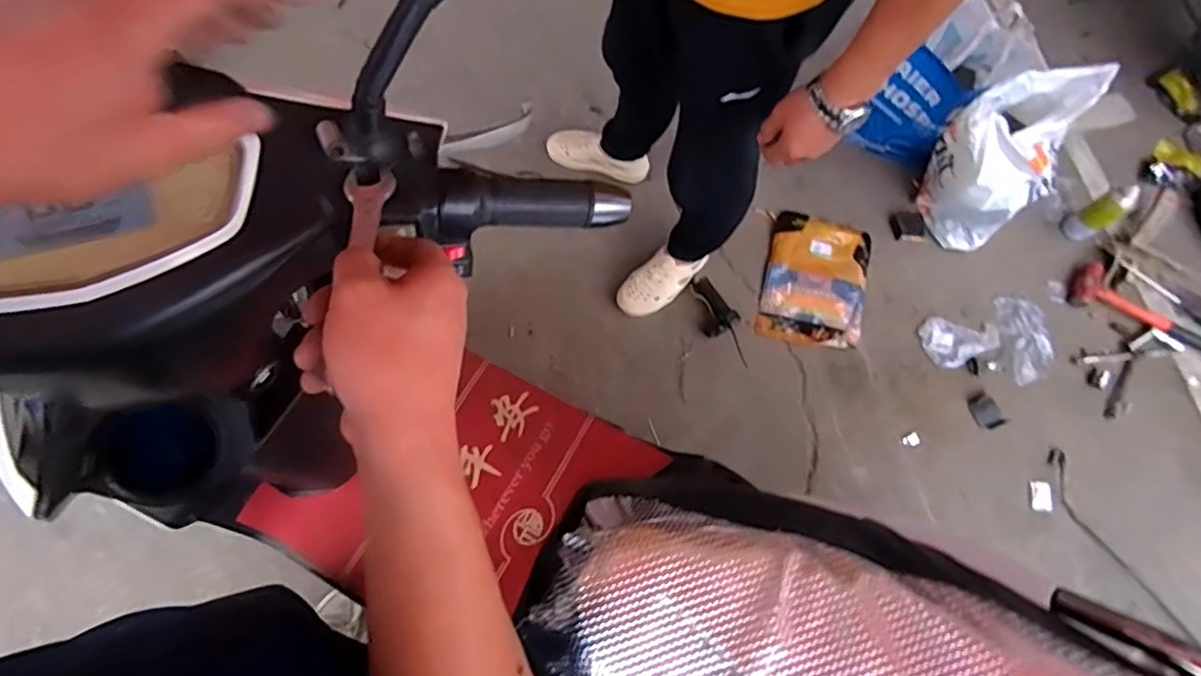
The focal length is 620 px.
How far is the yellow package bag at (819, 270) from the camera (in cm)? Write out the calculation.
Edges: (825, 220), (804, 345)
Physical span ~ 29.1 cm
Span in the image = sqrt((825 - 804)**2 + (345 - 220)**2) = 127 px
Distance = focal length * physical span / span in the image = 620 * 29.1 / 127 = 142.1 cm
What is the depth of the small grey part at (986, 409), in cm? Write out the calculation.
Edges: (973, 392), (996, 427)
Physical span ~ 8.9 cm
Span in the image = sqrt((996 - 973)**2 + (427 - 392)**2) = 42 px
Distance = focal length * physical span / span in the image = 620 * 8.9 / 42 = 131.4 cm
